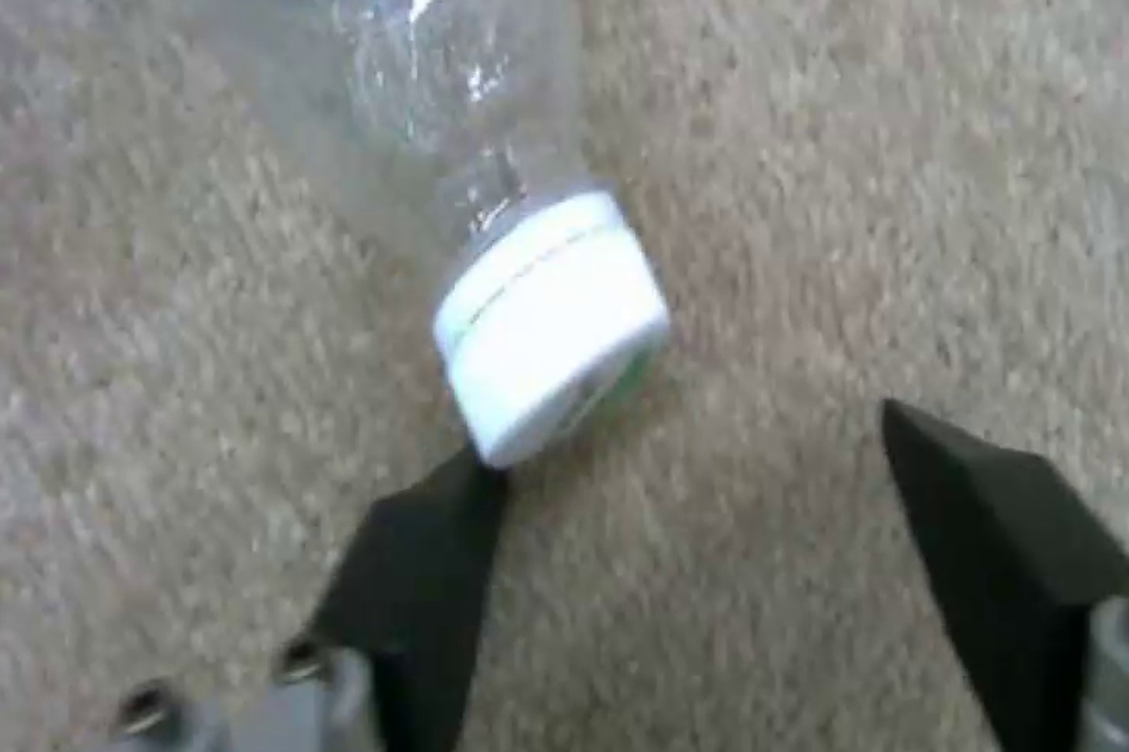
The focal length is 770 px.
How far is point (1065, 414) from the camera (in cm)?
14.1
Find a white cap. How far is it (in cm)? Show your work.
Position in the image: (556, 313)
Opposite edges: (449, 383), (648, 267)
Apparent size = √((648 − 449)² + (383 − 267)²) = 230 px
Actual size ≈ 3.3 cm
Distance from the camera = focal length × actual size ÷ apparent size = 770 × 3.3 ÷ 230 = 11.0 cm
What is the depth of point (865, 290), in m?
0.14
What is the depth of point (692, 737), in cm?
12.0
